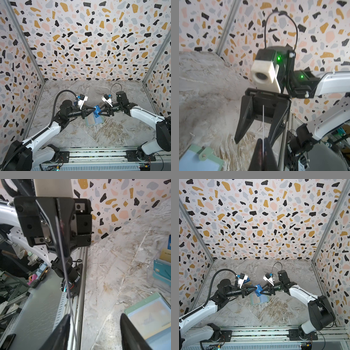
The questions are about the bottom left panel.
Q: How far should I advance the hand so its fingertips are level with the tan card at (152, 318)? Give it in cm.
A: 8.8
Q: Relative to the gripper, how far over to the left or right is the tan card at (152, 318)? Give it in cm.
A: 13.7 to the right
